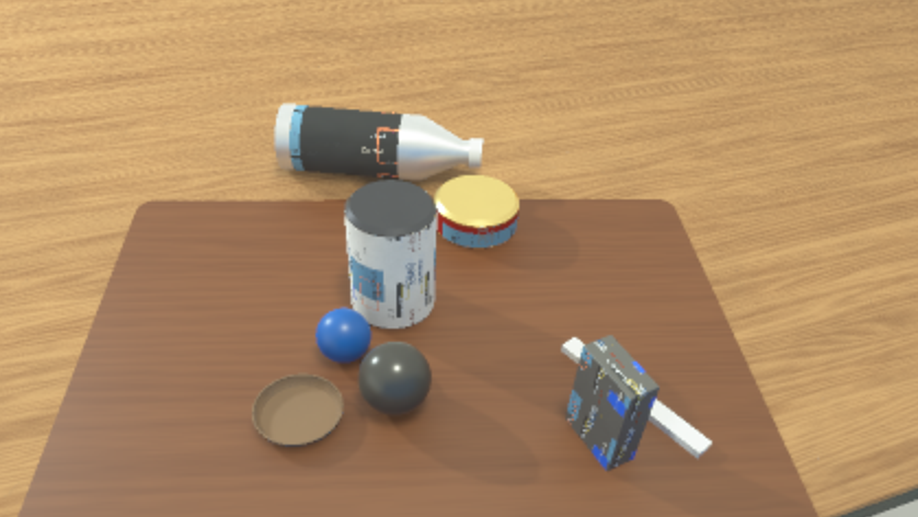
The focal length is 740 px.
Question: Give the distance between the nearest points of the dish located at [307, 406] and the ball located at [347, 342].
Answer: Approx. 1.8 centimetres.

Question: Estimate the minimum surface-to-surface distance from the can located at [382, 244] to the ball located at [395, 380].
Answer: Approx. 4.9 centimetres.

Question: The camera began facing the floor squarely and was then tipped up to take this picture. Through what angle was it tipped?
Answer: Approx. 50°.

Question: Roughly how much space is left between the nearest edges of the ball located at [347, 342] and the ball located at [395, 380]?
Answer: Approx. 1.7 centimetres.

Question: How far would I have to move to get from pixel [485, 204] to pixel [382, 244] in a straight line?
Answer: Approx. 18.0 centimetres.

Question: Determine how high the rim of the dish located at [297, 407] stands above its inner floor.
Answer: Approx. 0.8 centimetres.

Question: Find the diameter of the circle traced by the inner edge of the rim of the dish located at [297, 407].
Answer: Approx. 6.6 centimetres.

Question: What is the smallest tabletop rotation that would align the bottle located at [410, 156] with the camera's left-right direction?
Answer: Approx. 4°.

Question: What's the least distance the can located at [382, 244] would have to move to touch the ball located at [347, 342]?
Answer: Approx. 1.4 centimetres.

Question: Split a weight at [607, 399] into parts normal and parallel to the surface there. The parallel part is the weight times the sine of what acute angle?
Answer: Approx. 90°.

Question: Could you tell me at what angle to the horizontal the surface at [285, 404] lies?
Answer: Approx. 1°.

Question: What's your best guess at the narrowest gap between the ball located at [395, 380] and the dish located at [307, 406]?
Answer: Approx. 1.6 centimetres.

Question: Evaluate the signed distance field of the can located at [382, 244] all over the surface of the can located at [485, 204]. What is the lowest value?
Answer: Approx. 6.3 centimetres.

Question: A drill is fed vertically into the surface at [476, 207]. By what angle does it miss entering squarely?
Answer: Approx. 0°.

